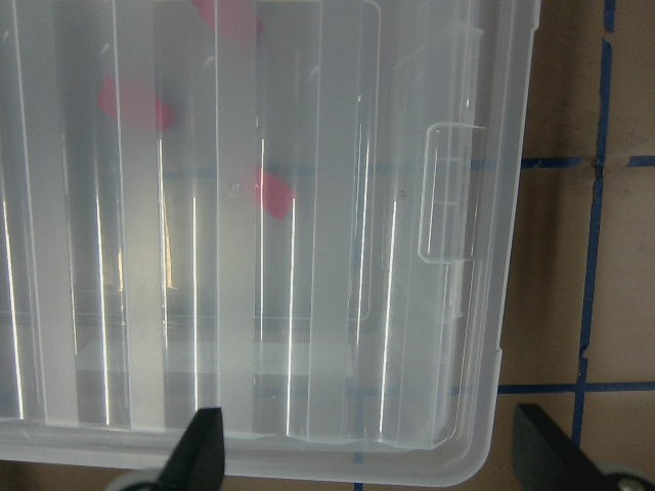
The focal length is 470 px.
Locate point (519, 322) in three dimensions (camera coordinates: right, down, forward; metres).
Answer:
(0.194, 0.084, 0.493)

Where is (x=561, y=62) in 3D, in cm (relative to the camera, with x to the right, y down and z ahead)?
(21.4, -16.9, 44.4)

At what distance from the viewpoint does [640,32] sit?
1.437 feet

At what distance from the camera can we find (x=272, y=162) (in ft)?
1.21

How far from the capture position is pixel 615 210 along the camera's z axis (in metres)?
0.47

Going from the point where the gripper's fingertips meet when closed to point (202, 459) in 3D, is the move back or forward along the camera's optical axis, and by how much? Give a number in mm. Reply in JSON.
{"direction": "back", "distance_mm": 38}

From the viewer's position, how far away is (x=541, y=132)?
0.46m

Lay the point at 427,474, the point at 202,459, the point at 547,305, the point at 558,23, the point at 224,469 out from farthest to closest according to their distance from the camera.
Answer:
the point at 547,305 → the point at 558,23 → the point at 427,474 → the point at 224,469 → the point at 202,459

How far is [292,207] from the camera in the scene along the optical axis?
14.66 inches

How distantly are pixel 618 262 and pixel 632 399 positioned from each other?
155mm

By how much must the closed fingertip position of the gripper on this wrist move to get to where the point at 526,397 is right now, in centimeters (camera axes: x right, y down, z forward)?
(19.6, 10.7, 34.8)

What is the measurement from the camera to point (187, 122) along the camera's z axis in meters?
0.37

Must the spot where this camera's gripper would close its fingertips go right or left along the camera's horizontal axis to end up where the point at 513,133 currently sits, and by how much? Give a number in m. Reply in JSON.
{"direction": "right", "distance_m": 0.095}

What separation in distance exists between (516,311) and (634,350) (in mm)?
134

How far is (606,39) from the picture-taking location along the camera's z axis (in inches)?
17.32

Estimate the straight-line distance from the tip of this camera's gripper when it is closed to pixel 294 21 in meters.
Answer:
0.29

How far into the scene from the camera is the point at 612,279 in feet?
1.58

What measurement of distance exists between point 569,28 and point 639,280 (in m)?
0.26

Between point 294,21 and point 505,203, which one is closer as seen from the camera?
point 505,203

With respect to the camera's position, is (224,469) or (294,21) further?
(294,21)

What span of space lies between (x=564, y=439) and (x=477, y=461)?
0.765 ft

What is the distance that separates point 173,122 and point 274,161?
0.08 metres

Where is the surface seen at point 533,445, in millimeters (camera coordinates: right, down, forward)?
(55, 56, 130)

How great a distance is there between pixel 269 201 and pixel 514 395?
34.2 centimetres

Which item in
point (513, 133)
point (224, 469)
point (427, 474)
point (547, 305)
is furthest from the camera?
point (547, 305)

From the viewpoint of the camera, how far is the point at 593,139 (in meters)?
0.46
